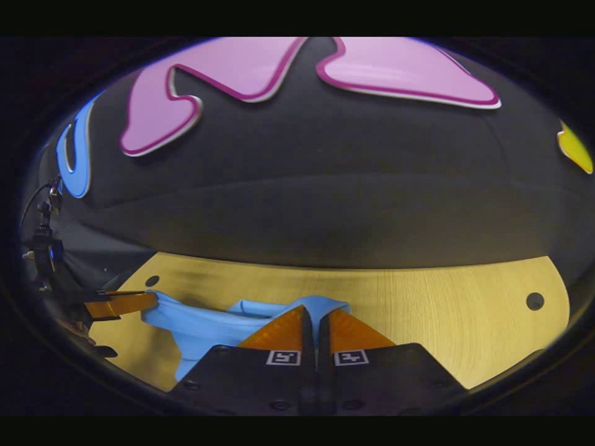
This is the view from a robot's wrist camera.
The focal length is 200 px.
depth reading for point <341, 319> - 11.1 centimetres
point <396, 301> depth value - 25.7 centimetres
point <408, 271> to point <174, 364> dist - 43.4 centimetres
